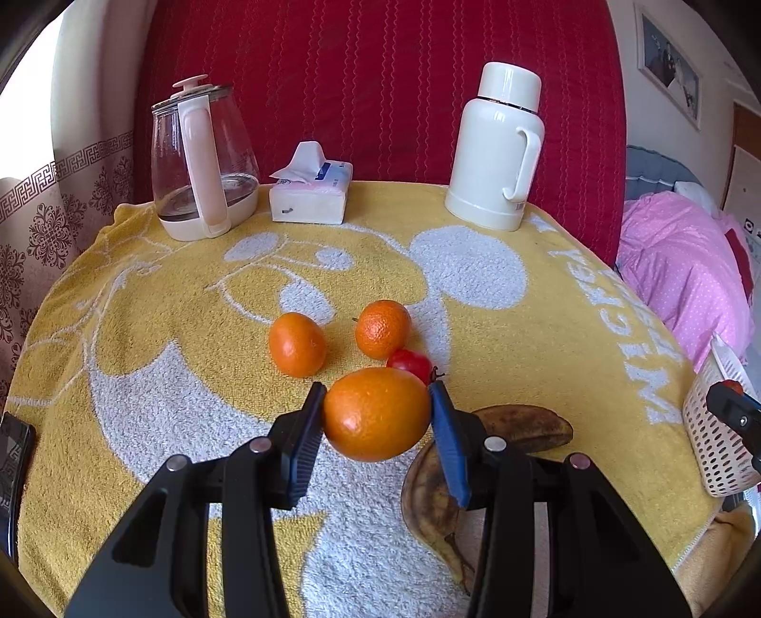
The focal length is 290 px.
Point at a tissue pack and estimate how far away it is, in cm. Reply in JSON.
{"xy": [310, 189], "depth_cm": 31.1}
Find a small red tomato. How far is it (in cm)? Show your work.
Location: (410, 361)
Opposite edges: (391, 354), (433, 373)
Size in the image = sqrt((433 - 391)^2 + (373 - 354)^2) = 46 px
Actual size ≈ 2.8 cm
Depth = focal length * actual size / size in the image = 290 * 2.8 / 46 = 17.7 cm
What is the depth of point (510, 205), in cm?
35.4
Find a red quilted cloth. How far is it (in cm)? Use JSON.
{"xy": [376, 80], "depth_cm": 58.4}
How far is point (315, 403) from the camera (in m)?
0.099
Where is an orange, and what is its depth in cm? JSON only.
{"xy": [376, 410], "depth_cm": 9.6}
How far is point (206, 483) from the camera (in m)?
0.063
